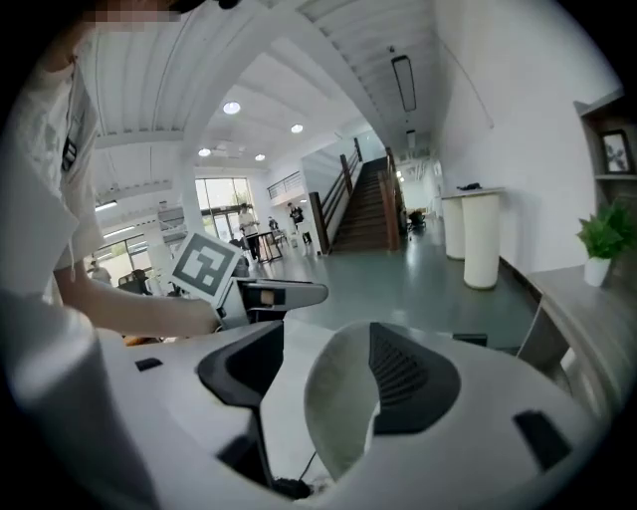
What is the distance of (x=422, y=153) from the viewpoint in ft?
13.084

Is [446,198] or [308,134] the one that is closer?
[446,198]

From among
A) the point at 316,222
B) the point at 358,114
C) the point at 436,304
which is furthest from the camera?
the point at 358,114

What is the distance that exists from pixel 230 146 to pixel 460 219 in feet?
25.686

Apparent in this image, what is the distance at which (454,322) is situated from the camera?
0.687 m

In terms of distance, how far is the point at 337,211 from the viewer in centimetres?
360.7

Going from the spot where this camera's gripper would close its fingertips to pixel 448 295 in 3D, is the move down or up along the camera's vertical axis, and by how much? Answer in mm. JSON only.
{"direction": "down", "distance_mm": 284}

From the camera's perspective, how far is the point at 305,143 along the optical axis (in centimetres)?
636.4

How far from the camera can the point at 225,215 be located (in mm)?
6652

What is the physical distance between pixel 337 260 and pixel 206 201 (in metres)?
7.216

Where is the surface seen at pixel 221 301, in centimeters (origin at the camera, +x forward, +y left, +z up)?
(13.4, 10.8, -5.2)

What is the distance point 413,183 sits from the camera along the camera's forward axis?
5.373 meters

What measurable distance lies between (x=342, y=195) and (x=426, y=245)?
2.569 meters

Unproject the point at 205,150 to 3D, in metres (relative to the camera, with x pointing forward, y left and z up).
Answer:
(4.416, 4.838, 4.089)

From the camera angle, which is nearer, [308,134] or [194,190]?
[194,190]

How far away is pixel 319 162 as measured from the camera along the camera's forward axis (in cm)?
323.6

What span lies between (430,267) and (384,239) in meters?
1.204

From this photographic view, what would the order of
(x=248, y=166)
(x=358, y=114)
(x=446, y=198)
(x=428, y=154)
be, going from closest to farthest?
(x=446, y=198) < (x=428, y=154) < (x=358, y=114) < (x=248, y=166)

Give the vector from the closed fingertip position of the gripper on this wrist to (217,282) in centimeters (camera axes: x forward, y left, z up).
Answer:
(2.7, 10.4, 2.1)

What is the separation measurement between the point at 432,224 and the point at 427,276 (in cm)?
343.1

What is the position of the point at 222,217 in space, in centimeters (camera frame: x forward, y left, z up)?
(651.3, 510.1, 169.7)

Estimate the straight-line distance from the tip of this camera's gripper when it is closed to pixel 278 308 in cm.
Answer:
8.5

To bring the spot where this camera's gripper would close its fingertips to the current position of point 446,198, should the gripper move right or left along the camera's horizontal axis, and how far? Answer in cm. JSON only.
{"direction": "right", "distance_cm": 132.9}

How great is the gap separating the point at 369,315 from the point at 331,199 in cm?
298.1

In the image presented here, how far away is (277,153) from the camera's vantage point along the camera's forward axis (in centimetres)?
677.3

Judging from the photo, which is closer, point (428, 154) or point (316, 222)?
point (316, 222)

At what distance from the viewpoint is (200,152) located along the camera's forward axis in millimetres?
4375
